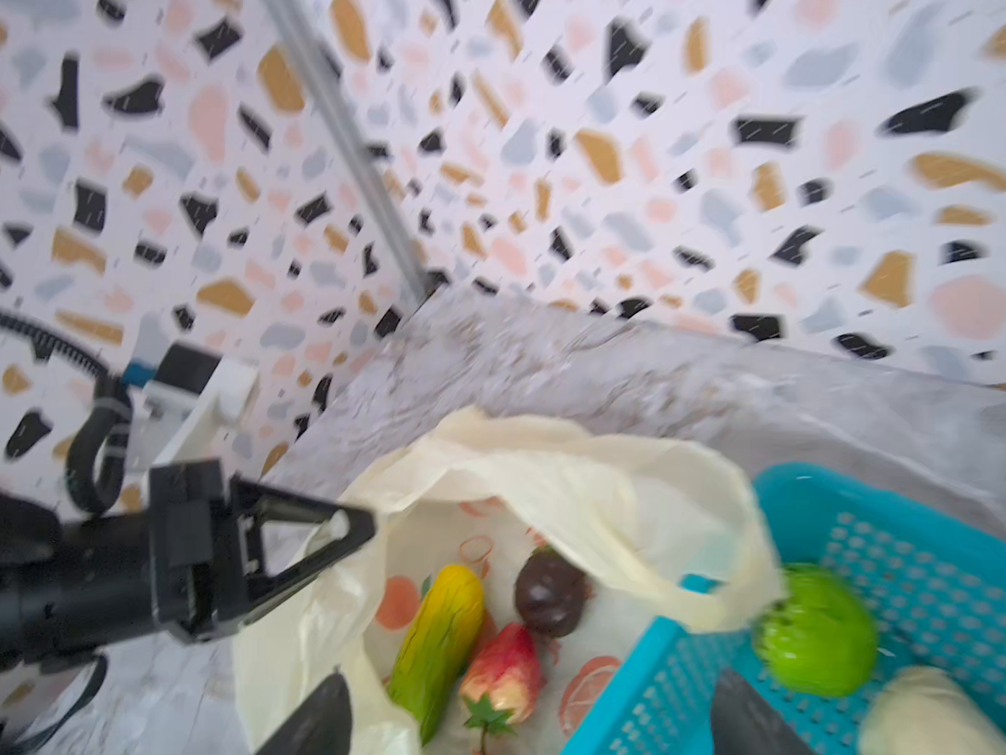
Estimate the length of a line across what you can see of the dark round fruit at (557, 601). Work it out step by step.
Physical size ≈ 5.8 cm
Endpoints: (519, 573), (581, 619)
Size in the image = √((581 - 519)² + (619 - 573)²) = 77 px
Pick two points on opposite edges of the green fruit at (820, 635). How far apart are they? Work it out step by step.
Physical size ≈ 7.0 cm
Endpoints: (792, 690), (847, 584)
Size in the image = √((847 - 792)² + (690 - 584)²) = 119 px
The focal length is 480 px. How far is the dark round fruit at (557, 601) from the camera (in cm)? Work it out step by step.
Depth = focal length × physical size / size in the image = 480 × 5.8 / 77 = 36.2 cm
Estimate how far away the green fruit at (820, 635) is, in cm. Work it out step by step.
Depth = focal length × physical size / size in the image = 480 × 7.0 / 119 = 28.2 cm
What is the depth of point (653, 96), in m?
0.434
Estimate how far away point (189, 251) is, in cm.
56.3
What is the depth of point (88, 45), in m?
0.458
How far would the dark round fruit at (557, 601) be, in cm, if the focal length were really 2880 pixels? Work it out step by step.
Depth = focal length × physical size / size in the image = 2880 × 5.8 / 77 = 216.9 cm
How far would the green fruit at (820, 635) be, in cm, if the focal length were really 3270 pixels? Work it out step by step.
Depth = focal length × physical size / size in the image = 3270 × 7.0 / 119 = 192.4 cm
